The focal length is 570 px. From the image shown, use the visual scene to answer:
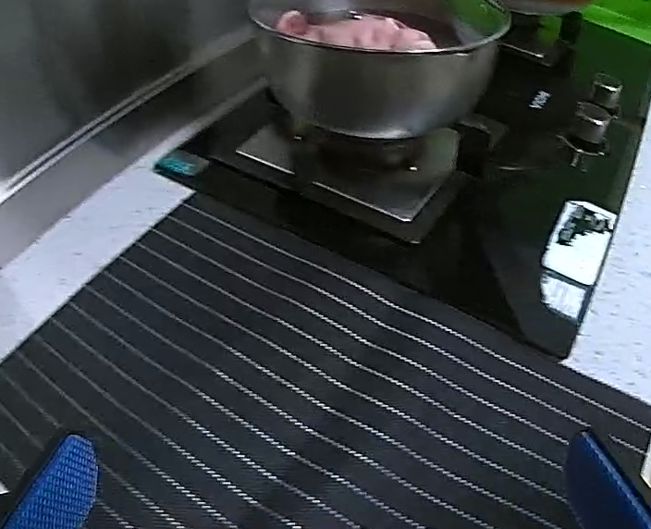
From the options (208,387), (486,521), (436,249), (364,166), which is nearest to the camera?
(486,521)

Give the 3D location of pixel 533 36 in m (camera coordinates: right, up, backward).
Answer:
(0.307, 0.340, -0.758)

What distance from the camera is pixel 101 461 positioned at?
0.338 metres

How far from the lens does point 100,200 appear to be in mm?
519

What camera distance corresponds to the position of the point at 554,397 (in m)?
0.372

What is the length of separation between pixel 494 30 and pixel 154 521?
464mm

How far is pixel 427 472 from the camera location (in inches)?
13.27

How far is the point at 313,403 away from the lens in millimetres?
371

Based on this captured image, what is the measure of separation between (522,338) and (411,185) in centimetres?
18.0

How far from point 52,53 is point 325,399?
366 millimetres

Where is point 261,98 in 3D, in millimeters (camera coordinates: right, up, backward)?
(-73, 188, -625)

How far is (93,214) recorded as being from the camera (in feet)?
1.657

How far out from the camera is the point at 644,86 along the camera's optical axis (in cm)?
69.8

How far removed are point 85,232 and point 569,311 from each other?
1.384 feet

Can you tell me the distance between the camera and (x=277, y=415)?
1.198 feet

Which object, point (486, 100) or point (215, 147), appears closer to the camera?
point (215, 147)

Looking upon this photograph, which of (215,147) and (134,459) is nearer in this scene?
(134,459)

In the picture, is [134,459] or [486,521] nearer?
[486,521]

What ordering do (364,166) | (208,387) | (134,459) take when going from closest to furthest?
(134,459) < (208,387) < (364,166)

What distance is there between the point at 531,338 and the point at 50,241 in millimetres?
420

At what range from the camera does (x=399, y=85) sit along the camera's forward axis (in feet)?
1.334

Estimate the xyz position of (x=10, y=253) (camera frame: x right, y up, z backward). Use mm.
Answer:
(-286, 11, -461)

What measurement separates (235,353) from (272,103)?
32.7 centimetres
